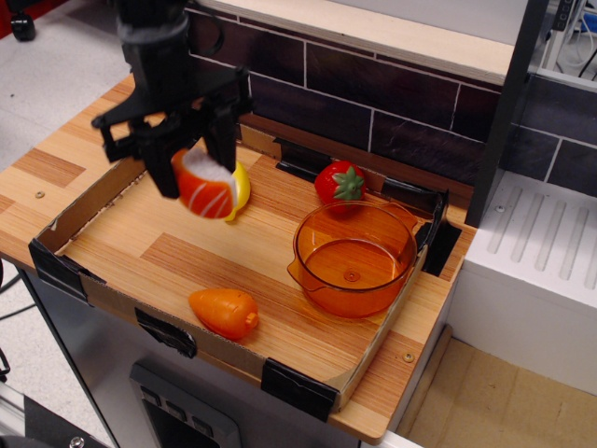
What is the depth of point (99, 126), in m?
0.330
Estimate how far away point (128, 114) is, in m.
0.335
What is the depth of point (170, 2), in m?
0.304
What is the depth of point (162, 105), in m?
0.337
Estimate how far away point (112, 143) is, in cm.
34.3
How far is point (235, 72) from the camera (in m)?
0.360
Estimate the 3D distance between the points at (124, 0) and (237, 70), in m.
0.084
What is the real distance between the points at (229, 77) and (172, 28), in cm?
5.6
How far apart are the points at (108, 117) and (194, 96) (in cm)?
5.2
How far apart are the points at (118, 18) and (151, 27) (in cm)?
3.7
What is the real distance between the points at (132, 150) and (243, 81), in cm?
8.3
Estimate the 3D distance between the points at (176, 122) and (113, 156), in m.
0.044
